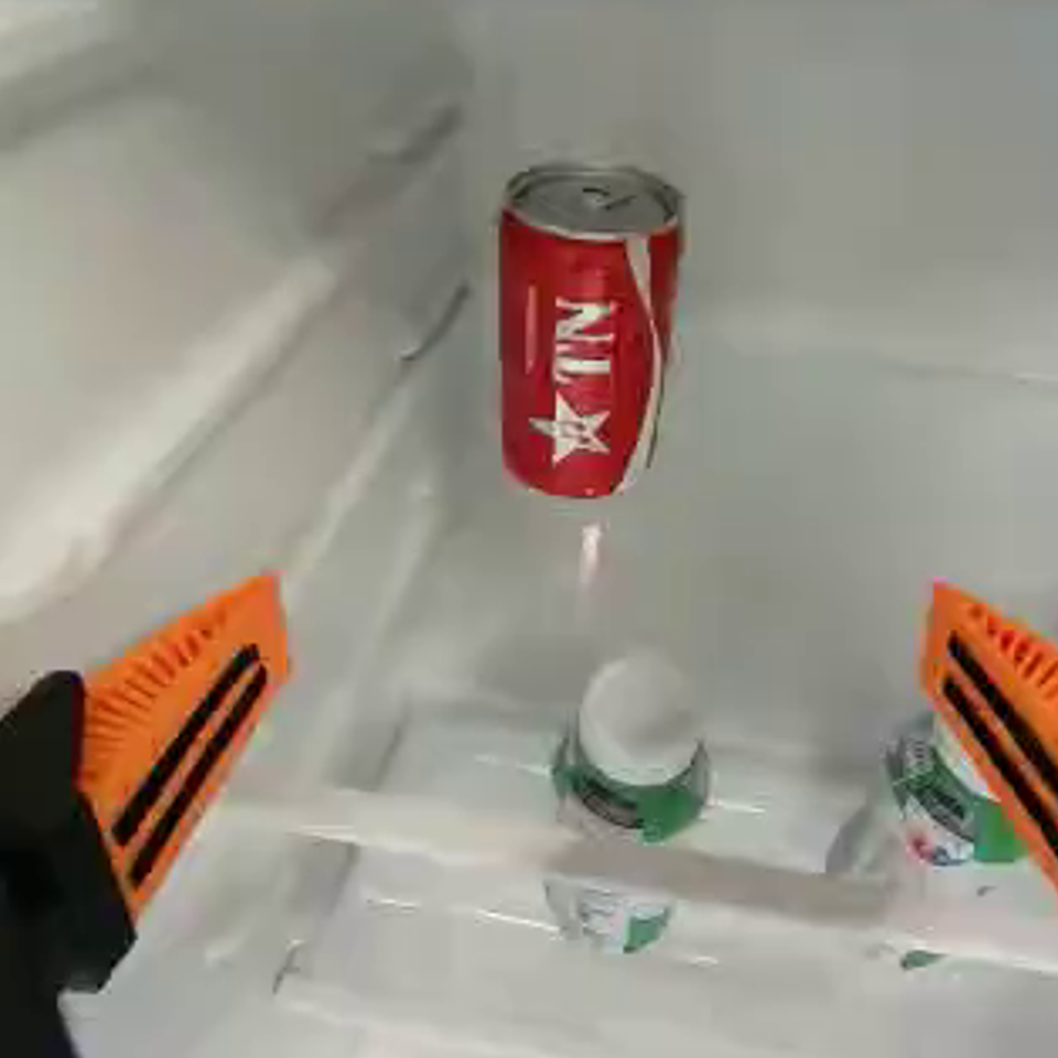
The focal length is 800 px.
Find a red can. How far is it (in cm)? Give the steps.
Location: (591, 372)
Edge pixels: (589, 166), (589, 496)
Size in pixels = 496 - 166 = 330 px
Physical size ≈ 11.0 cm
Distance = focal length * physical size / size in pixels = 800 * 11.0 / 330 = 26.7 cm
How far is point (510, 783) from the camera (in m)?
0.397
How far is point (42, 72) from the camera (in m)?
0.134
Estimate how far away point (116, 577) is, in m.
0.176
